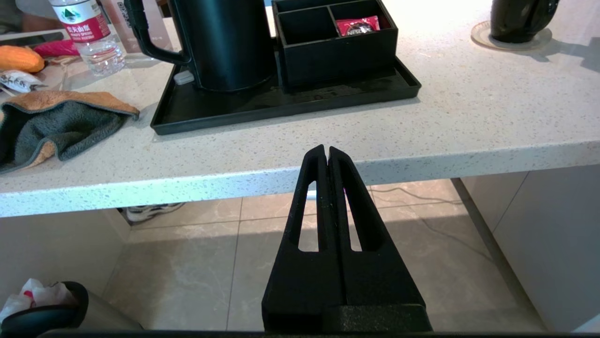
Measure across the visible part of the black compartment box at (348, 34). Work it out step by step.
Actual span: about 16.7 cm
Opposite edges: (279, 44), (397, 28)
Span in the image = sqrt((397 - 279)^2 + (44 - 28)^2) = 119 px
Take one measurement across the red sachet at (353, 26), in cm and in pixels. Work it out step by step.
Actual span: about 6.2 cm
Opposite edges: (339, 28), (378, 23)
Span in the image = sqrt((378 - 339)^2 + (28 - 23)^2) = 39 px
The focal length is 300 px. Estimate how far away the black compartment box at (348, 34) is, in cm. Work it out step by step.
Distance = focal length * actual span / span in the image = 300 * 16.7 / 119 = 42.1 cm
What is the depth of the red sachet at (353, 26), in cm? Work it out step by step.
Distance = focal length * actual span / span in the image = 300 * 6.2 / 39 = 47.7 cm
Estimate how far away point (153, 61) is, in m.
0.577
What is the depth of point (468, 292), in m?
1.062
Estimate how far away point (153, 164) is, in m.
0.356
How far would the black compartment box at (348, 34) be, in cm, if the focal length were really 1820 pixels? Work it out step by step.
Distance = focal length * actual span / span in the image = 1820 * 16.7 / 119 = 255.4 cm
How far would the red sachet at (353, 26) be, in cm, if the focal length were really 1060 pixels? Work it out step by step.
Distance = focal length * actual span / span in the image = 1060 * 6.2 / 39 = 168.5 cm
